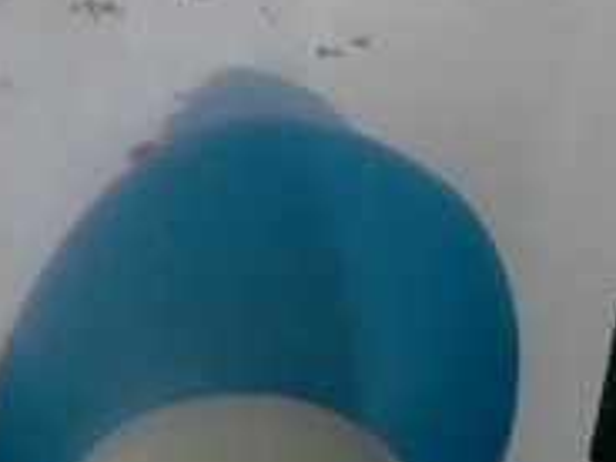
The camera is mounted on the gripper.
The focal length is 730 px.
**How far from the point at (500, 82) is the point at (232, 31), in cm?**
8.5 cm

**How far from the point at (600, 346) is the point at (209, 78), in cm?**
16.2 cm

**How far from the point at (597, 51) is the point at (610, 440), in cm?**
17.8 cm

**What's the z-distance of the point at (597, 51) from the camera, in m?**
0.247 m

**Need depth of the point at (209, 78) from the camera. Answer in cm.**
22.5 cm

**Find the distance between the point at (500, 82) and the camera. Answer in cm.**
24.3 cm

